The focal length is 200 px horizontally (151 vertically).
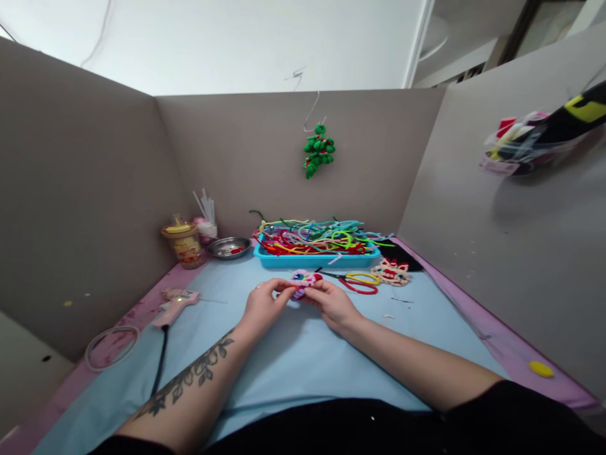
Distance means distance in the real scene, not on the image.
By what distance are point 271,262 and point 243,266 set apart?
3.79 inches

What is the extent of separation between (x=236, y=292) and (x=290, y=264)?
0.604 feet

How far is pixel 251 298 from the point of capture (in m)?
0.348

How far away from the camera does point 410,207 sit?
73.0 cm

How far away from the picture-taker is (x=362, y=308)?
0.447 meters

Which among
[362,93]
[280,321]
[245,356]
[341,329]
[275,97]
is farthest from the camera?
[362,93]

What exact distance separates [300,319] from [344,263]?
257mm

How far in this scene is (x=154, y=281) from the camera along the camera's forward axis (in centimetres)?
49.3

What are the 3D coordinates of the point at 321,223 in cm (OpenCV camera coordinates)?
(6.7, -1.9, 73.1)

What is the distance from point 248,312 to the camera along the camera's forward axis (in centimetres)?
32.8

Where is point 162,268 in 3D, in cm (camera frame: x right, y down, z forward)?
(-39.2, 15.1, 52.8)

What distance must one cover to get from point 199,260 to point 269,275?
0.222m

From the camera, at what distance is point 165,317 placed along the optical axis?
1.278ft

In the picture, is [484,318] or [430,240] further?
[430,240]

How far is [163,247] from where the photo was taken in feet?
1.709

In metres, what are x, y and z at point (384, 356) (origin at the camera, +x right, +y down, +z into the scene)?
(0.119, 0.253, 0.303)

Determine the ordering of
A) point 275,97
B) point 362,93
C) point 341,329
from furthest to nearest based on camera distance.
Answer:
point 362,93 → point 275,97 → point 341,329

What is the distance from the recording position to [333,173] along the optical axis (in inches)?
27.18

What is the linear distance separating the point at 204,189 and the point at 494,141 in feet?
2.334

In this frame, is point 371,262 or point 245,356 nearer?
point 245,356

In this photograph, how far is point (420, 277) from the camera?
570 mm

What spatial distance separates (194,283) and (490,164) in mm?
707

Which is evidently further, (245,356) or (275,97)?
(275,97)
